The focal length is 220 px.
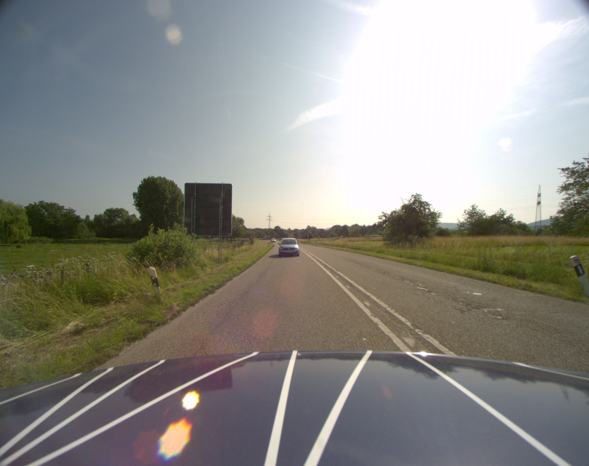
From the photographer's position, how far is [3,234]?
55.1 meters

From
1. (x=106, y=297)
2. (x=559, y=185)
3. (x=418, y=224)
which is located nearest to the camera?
(x=106, y=297)

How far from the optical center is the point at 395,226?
3057 centimetres

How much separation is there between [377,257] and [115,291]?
47.4 ft

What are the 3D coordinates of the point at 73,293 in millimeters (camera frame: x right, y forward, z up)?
(-5832, 5786, -1607)

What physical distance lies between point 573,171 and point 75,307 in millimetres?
60018

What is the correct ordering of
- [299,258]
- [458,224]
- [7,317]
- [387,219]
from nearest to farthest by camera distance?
[7,317] < [299,258] < [387,219] < [458,224]

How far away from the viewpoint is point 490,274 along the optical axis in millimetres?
8809

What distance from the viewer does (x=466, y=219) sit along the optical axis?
59409mm

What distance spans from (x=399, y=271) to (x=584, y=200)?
153ft

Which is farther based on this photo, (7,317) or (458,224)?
(458,224)

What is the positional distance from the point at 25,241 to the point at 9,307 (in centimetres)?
9769

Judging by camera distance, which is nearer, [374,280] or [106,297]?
[106,297]

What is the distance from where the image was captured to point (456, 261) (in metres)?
11.1

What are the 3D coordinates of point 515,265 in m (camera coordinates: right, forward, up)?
(8.22, 8.15, -1.23)

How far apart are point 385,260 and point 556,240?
2295 centimetres

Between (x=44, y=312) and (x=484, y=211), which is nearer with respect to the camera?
(x=44, y=312)

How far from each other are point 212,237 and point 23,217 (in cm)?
7810

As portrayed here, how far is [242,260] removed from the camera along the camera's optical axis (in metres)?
17.5

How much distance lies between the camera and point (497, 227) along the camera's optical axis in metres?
56.0

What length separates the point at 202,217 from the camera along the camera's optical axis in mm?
14395

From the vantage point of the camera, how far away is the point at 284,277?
9.61 meters

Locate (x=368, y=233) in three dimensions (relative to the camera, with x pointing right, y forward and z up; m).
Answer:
(20.73, 61.85, -0.29)
